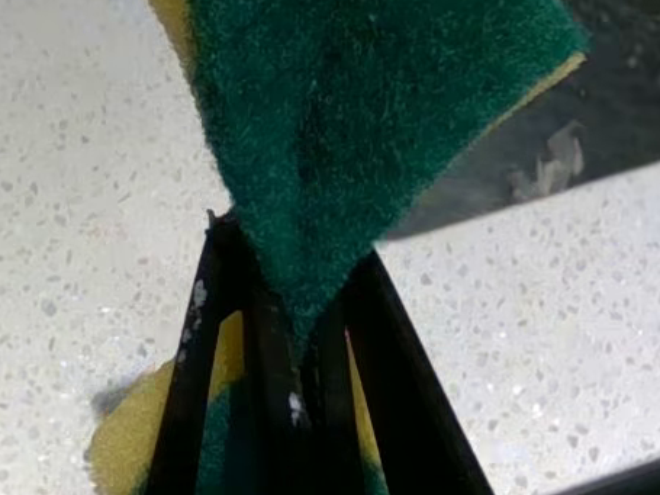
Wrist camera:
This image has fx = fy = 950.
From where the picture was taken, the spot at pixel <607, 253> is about 35 centimeters away.
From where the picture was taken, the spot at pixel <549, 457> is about 31 centimeters away.
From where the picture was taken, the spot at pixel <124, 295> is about 33 centimeters away.
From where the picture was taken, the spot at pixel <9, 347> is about 31 centimeters away.
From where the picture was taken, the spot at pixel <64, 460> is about 30 centimeters away.
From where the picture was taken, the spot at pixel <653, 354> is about 33 centimeters away.
